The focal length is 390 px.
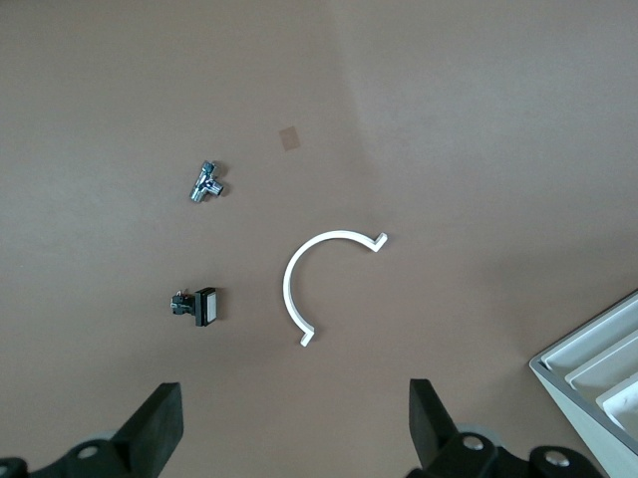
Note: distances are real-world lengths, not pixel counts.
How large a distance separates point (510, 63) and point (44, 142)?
2.194ft

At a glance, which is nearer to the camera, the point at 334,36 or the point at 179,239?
the point at 334,36

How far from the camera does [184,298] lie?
0.562m

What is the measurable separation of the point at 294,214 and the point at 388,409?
0.330m

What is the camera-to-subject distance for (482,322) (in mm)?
570

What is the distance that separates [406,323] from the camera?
0.573 metres

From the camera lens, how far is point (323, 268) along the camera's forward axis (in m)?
0.566

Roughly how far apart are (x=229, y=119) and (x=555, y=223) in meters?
0.488

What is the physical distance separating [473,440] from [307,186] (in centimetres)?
47.2

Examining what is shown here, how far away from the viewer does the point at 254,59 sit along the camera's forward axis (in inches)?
20.99

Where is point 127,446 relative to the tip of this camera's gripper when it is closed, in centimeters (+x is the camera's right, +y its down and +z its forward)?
(-4.7, -0.2, -5.2)

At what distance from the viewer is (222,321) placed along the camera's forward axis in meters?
0.579

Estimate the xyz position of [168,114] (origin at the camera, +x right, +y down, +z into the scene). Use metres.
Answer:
(-0.217, -0.183, 0.544)

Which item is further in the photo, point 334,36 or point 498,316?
point 498,316

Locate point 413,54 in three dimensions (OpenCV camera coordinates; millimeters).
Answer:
(125, -260, 528)

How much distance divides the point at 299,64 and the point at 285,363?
43.5 cm

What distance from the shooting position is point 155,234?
56.5cm

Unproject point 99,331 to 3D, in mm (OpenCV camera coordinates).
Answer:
(-340, 134, 585)

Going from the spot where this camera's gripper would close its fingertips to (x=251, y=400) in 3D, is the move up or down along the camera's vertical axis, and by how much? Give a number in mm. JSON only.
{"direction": "down", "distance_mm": 181}

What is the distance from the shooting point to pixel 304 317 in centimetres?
57.5

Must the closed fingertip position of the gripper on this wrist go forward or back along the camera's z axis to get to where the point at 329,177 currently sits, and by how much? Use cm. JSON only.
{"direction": "forward", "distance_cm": 38.6}

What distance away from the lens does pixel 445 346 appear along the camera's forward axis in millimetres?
576

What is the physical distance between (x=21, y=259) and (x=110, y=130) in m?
0.238

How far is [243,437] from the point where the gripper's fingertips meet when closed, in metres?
0.511
